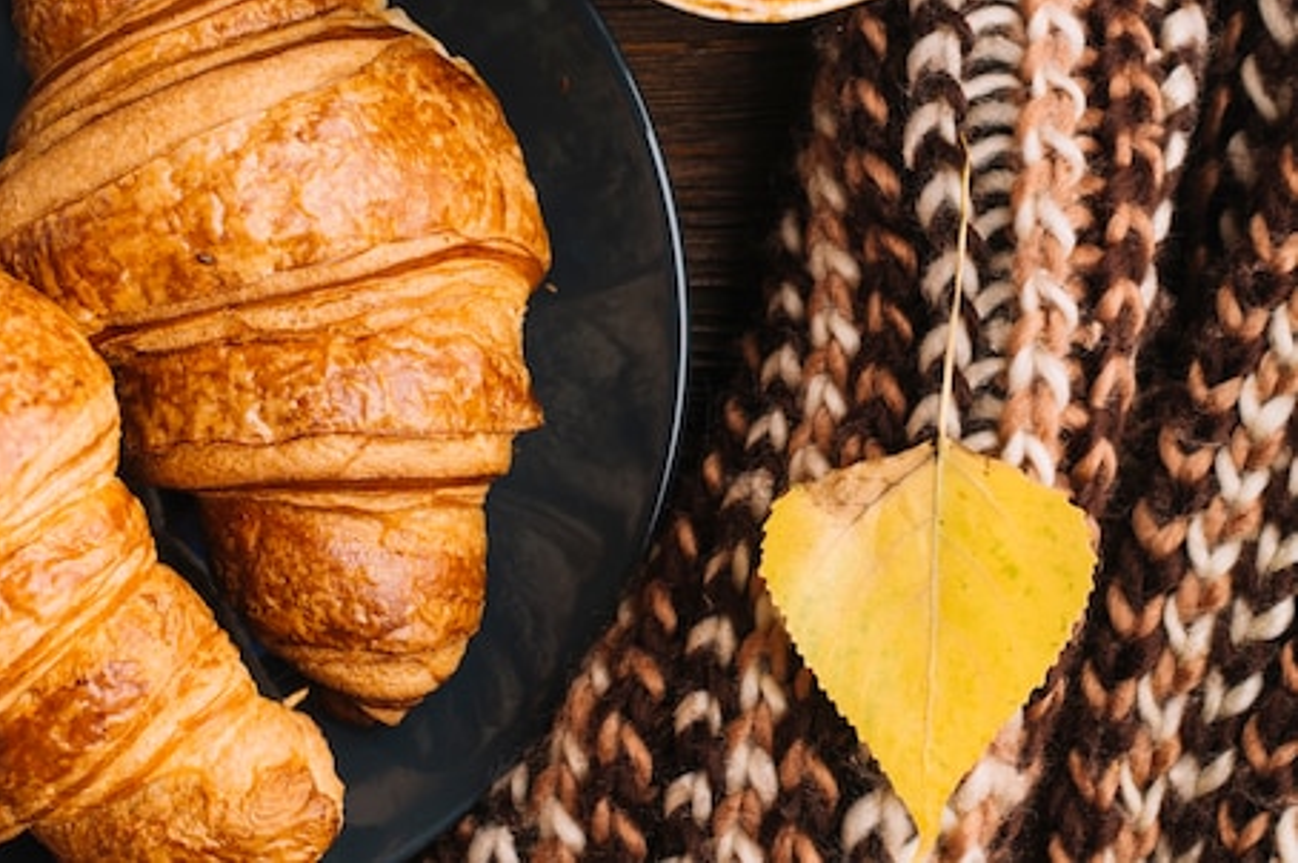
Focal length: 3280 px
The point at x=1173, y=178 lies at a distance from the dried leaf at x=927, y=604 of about 93 millimetres.
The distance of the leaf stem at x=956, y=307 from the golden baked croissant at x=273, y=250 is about 123 millimetres.
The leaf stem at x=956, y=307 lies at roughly 579 millimetres from the camera.
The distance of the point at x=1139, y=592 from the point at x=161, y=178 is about 189 millimetres.
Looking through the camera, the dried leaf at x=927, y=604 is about 559 millimetres away.
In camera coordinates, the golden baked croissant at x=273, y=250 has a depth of 551 millimetres.
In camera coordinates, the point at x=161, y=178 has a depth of 550 millimetres.
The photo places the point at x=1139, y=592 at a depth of 581 millimetres.
